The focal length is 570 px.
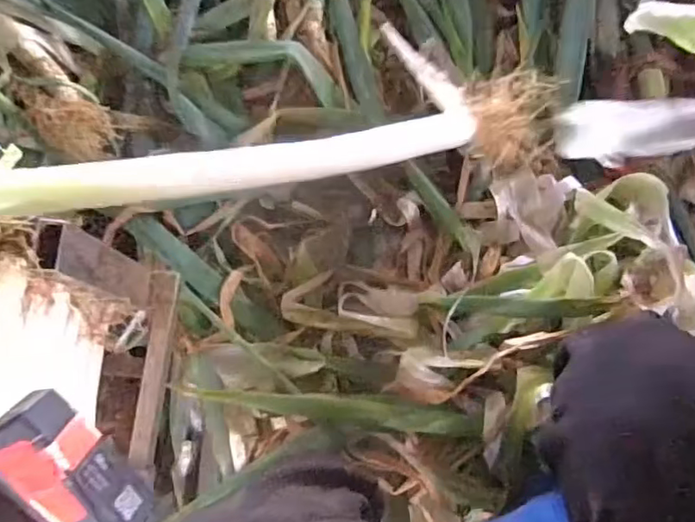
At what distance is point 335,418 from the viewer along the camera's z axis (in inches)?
26.68

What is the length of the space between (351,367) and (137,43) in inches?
19.56

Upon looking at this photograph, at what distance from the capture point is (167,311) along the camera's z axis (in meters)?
0.63

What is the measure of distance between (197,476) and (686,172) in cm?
81.8

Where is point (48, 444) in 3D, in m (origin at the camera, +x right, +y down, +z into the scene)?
(-0.108, 0.068, 0.223)

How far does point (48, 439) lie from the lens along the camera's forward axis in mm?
223

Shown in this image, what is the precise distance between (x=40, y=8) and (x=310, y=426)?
24.20 inches

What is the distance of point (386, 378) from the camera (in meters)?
0.71

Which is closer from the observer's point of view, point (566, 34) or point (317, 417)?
point (317, 417)

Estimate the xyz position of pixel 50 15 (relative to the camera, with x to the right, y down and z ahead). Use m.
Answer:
(-0.363, -0.303, 0.778)

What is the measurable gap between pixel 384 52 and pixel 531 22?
22.4 centimetres

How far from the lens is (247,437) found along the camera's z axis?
28.23 inches

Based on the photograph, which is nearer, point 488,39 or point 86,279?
point 86,279

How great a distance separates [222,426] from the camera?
0.71 m

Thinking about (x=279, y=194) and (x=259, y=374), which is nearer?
(x=259, y=374)

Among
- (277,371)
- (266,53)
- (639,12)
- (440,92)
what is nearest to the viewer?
(440,92)

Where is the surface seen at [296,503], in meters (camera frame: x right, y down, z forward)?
(-0.035, 0.176, 0.414)

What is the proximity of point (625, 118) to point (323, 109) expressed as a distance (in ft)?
1.48

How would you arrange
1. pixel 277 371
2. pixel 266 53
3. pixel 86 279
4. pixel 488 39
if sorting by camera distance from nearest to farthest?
1. pixel 86 279
2. pixel 277 371
3. pixel 266 53
4. pixel 488 39

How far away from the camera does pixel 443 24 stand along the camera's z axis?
84.5 centimetres

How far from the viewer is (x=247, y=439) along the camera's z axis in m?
0.72

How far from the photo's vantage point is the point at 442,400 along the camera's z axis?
65.2cm

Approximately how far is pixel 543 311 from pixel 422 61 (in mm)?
362
